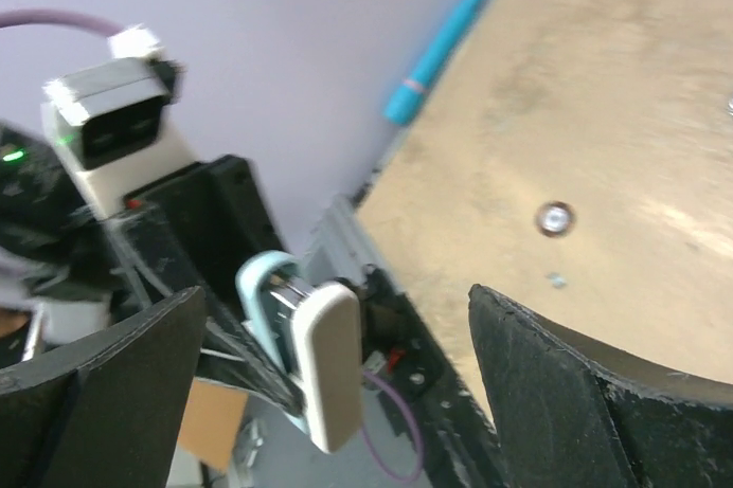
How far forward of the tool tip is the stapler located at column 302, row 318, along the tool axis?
0.018 m

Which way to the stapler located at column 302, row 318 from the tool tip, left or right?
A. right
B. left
B.

